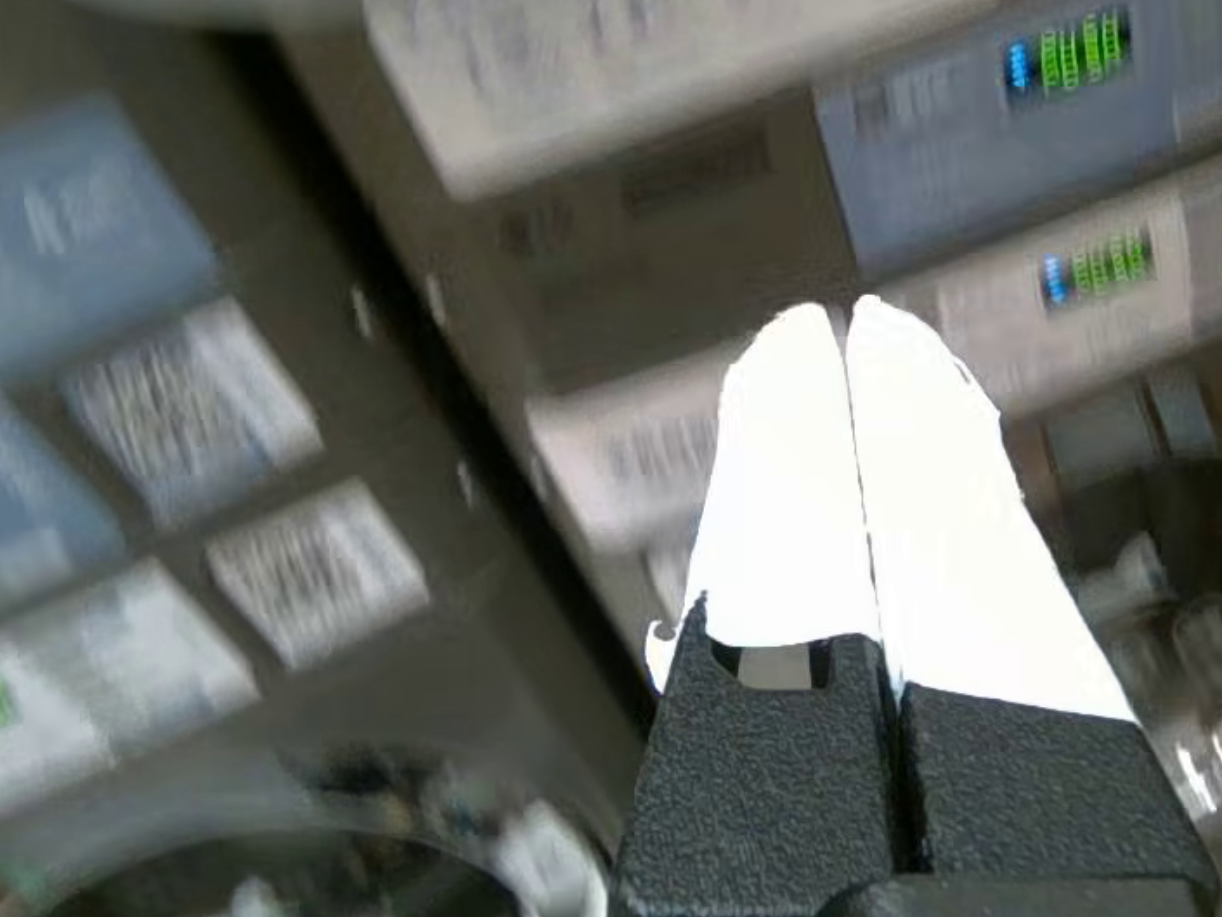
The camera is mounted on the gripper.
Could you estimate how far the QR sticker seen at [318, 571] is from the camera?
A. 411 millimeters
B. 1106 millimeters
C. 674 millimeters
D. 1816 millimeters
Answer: C.
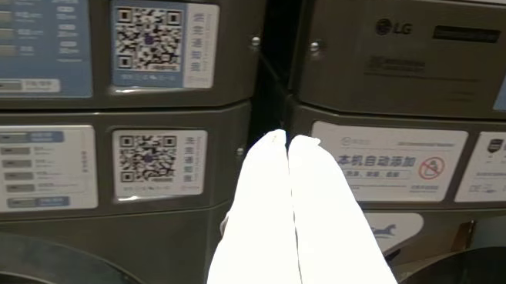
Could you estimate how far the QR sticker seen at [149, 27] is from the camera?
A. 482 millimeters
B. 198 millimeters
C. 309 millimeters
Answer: A.
